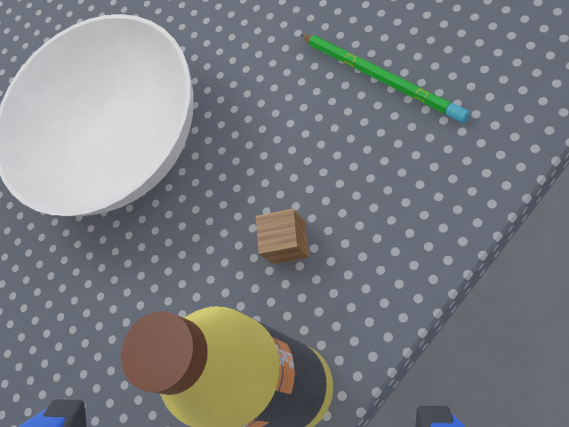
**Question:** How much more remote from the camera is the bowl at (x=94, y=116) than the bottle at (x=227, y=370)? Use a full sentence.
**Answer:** The distance from the camera to the bowl at (x=94, y=116) minus the distance to the bottle at (x=227, y=370) comes out to 23.5 cm.

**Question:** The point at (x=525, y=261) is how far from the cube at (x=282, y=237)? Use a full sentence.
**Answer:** Measured point to point, the cube at (x=282, y=237) and the point at (x=525, y=261) are 82.3 cm apart.

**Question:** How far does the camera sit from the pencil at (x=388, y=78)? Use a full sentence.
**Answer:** From where the picture was taken, the pencil at (x=388, y=78) is about 43.3 cm away.

